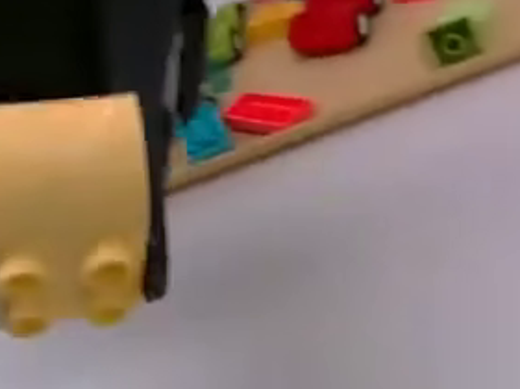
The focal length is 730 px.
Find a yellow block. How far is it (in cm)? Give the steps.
Position in the image: (54, 178)
Endpoints: (49, 101), (70, 317)
Apparent size = √((70 − 49)² + (317 − 101)²) = 217 px
Actual size ≈ 3.9 cm
Depth = focal length × actual size ÷ apparent size = 730 × 3.9 ÷ 217 = 13.1 cm
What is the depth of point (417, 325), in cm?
33.4
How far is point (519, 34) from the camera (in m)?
0.493
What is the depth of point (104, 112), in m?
0.128
